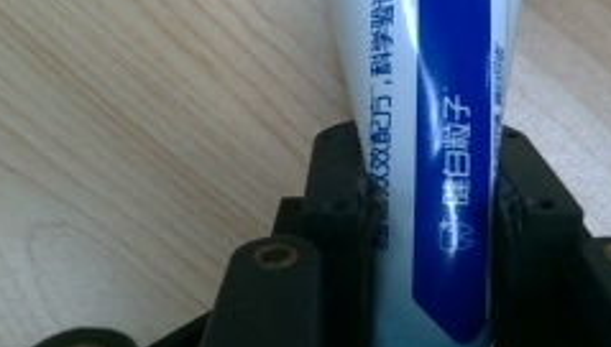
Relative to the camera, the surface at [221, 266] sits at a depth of 137 mm.
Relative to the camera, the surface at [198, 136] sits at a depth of 139 mm.
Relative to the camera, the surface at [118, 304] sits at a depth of 140 mm.
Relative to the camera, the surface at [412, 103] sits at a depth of 80 mm.
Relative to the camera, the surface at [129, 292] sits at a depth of 140 mm.
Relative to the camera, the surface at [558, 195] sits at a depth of 74 mm.
